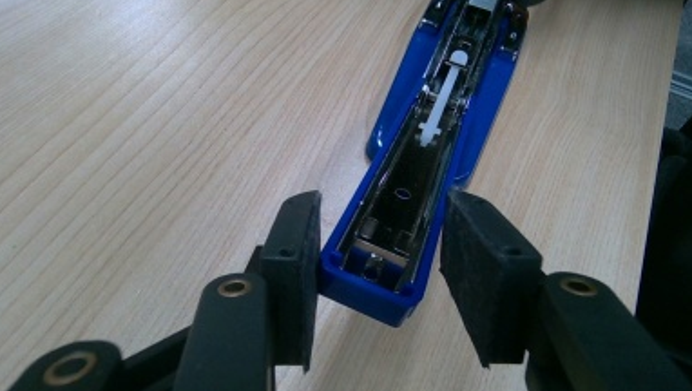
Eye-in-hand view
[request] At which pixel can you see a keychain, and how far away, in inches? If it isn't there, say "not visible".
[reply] not visible
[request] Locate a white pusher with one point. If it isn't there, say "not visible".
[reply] (444, 96)
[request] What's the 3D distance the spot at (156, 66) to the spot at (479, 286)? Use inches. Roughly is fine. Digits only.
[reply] 8
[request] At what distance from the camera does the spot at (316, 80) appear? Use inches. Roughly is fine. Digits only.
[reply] 8
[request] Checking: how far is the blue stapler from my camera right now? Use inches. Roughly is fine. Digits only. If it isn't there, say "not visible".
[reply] 5
